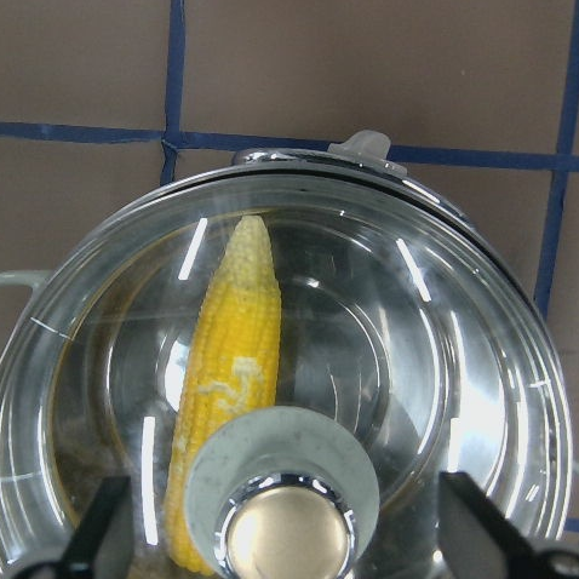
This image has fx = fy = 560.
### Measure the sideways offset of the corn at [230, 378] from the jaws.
left: 1.7 cm

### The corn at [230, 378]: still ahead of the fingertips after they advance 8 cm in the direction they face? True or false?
true

